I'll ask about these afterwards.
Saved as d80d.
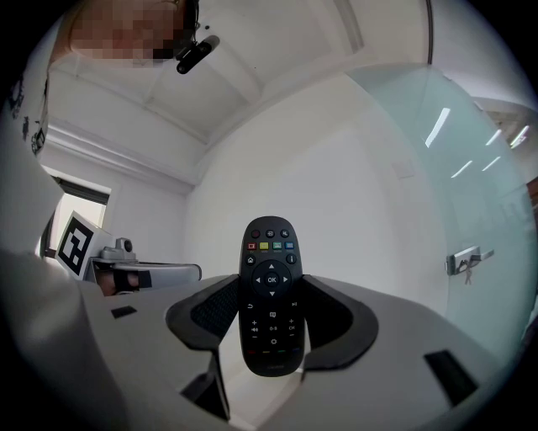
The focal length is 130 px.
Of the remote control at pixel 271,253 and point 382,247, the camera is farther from point 382,247.
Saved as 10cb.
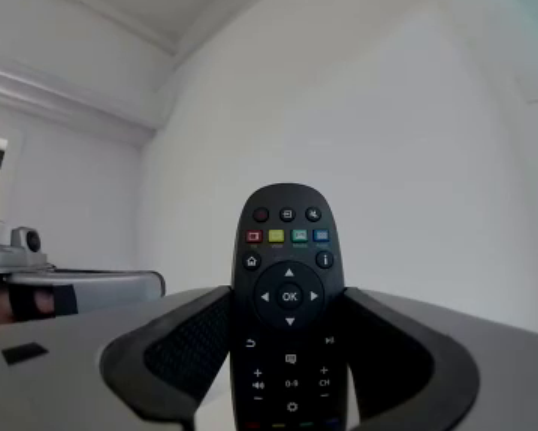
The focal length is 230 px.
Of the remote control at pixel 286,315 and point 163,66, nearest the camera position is the remote control at pixel 286,315.
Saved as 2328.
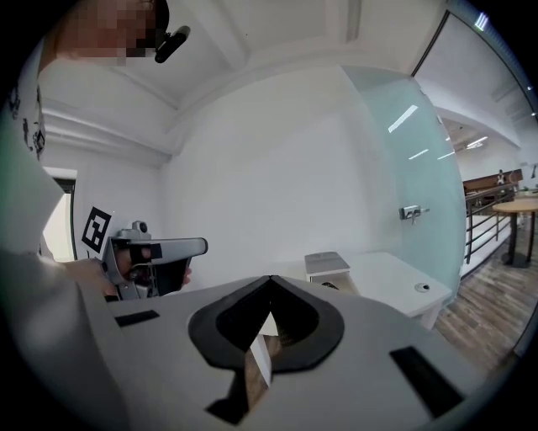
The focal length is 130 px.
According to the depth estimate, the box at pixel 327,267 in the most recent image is 544 mm from the camera.
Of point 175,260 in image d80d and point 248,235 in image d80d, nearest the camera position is point 248,235 in image d80d.
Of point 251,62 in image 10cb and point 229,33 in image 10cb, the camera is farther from point 229,33 in image 10cb.
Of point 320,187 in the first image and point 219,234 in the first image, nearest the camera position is point 320,187 in the first image.
